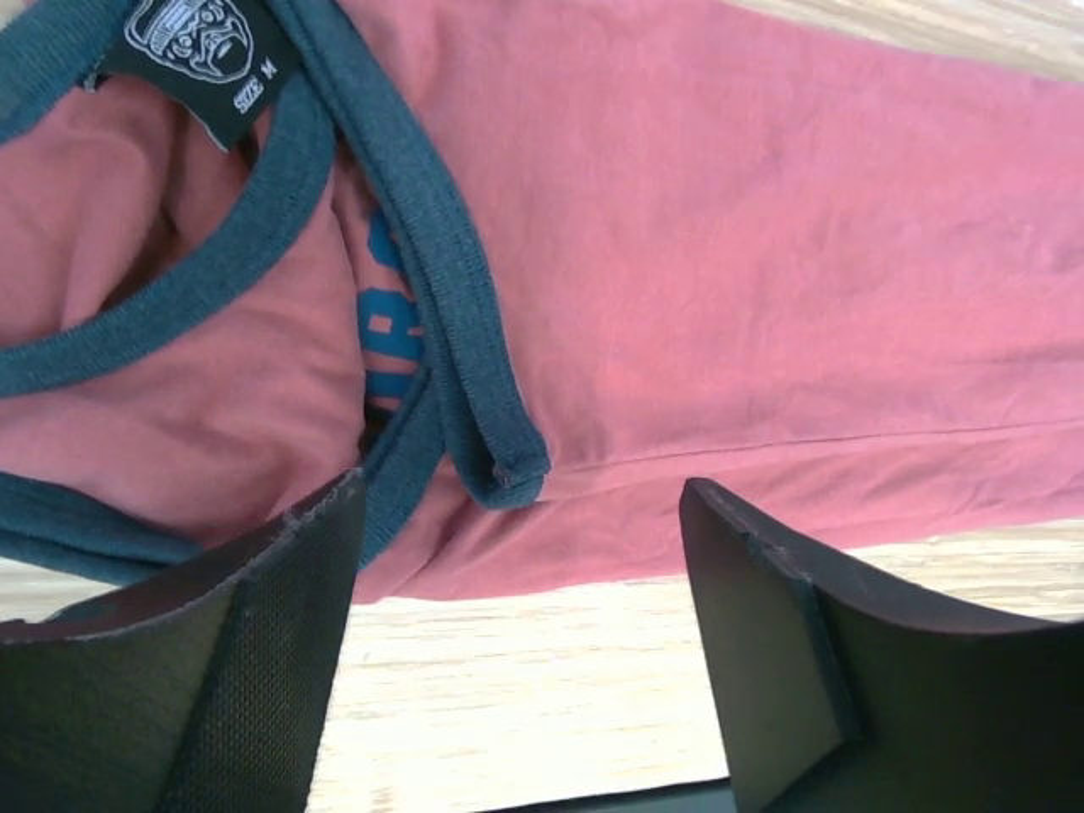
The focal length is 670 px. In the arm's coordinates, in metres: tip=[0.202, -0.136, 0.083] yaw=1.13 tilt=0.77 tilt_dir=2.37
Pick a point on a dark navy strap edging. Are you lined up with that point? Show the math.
Dark navy strap edging: pixel (495, 444)
Spot straight below the gripper: (489, 456)
Error right in the image ≈ 0.002 m
Error up in the image ≈ 0.003 m
Image right, in the arm's axes = (cos(yaw), sin(yaw)) = (cos(1.13), sin(1.13)) = (0.427, 0.904)
Image up, in the arm's axes = (-sin(yaw), cos(yaw)) = (-0.904, 0.427)
Move = error right × image right + error up × image up = 0.002 × (0.427, 0.904) + 0.003 × (-0.904, 0.427) = (-0.002, 0.003) m
Target = tip + move = (0.202, -0.136) + (-0.002, 0.003) = (0.200, -0.133) m
Distance to move = √((-0.002)² + 0.003²) = 0.004 m
Lined up (within 0.02 m)? 0.004 < 0.02, so yes
